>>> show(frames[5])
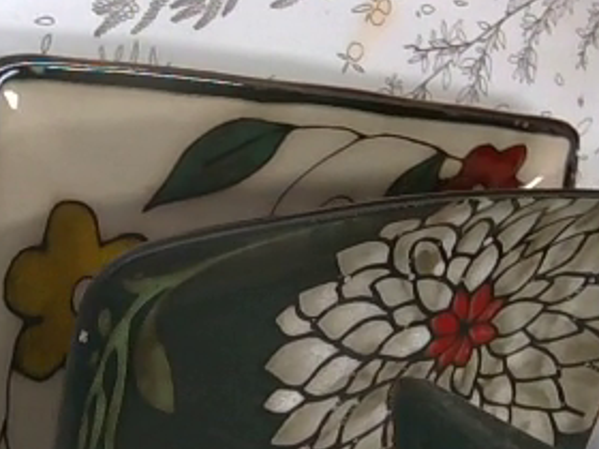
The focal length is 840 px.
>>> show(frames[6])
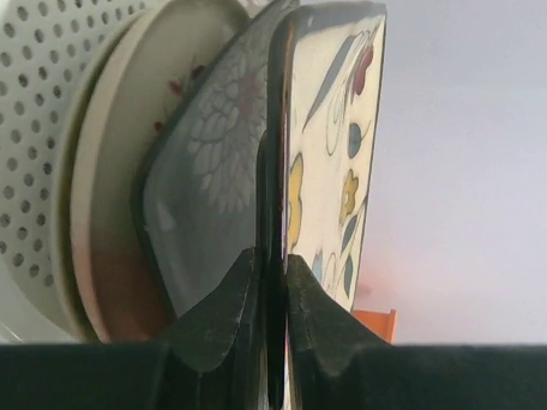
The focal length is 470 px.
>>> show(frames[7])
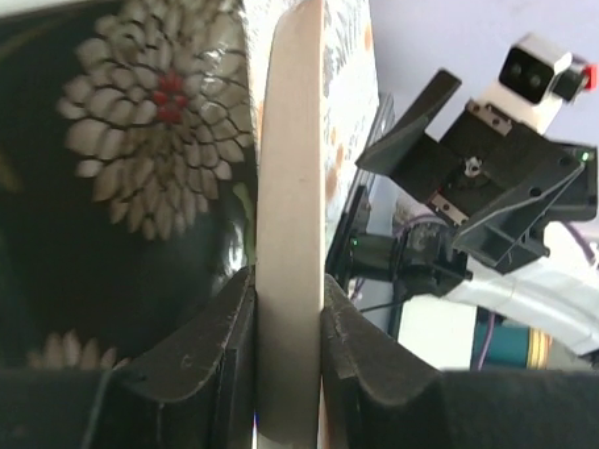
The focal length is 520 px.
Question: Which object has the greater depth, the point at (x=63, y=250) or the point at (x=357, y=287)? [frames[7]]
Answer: point at (x=357, y=287)

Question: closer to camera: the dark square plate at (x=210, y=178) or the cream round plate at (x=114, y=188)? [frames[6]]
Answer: cream round plate

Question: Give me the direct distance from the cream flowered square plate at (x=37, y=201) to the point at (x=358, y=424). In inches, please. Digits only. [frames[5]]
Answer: 4.5

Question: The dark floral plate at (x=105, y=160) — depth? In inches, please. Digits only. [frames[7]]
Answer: 8.6

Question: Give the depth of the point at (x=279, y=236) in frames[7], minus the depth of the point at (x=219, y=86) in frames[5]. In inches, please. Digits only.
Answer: -3.9

